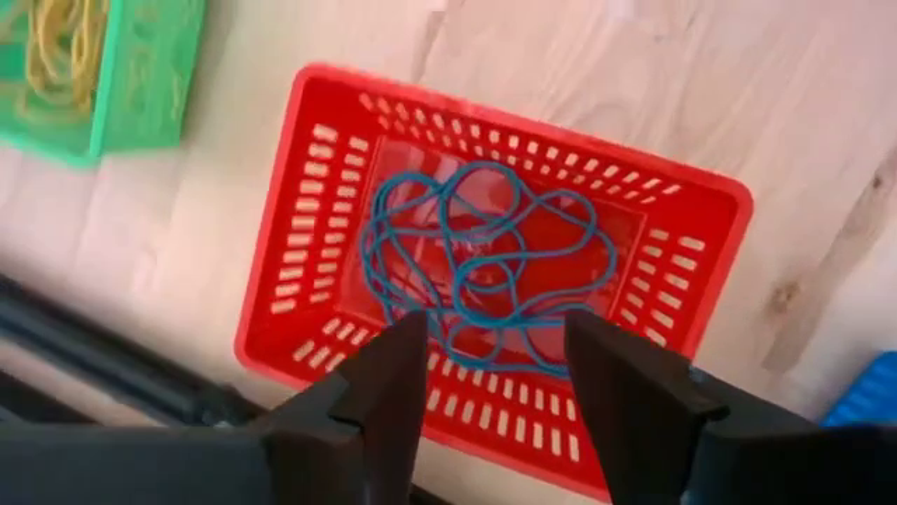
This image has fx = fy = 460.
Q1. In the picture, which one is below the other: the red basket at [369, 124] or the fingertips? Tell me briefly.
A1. The fingertips appear below the red basket at [369, 124] in the picture.

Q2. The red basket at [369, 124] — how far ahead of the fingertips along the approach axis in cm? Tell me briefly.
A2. Around 9.8cm forward.

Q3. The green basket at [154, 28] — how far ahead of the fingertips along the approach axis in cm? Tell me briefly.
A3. Around 10.8cm forward.

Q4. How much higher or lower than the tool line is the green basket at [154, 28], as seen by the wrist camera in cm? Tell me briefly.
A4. You need 8.0cm up.

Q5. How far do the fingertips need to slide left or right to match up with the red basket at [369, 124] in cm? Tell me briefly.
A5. Roughly 4.5cm to the left for the red basket at [369, 124].

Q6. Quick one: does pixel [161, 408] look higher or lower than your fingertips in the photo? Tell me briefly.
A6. In the photo, pixel [161, 408] appears lower than the fingertips.

